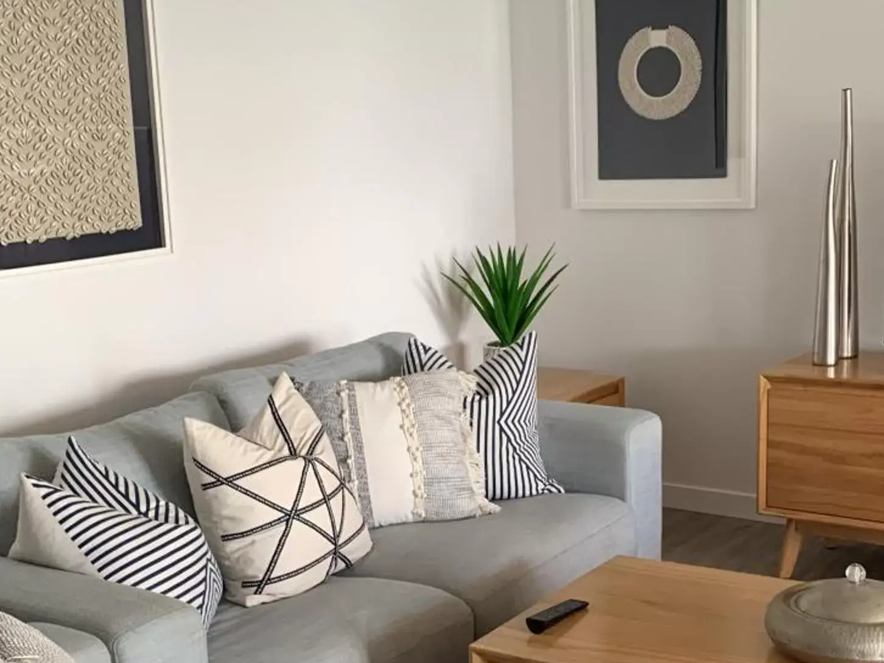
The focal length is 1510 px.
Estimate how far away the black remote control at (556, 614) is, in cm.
297.4
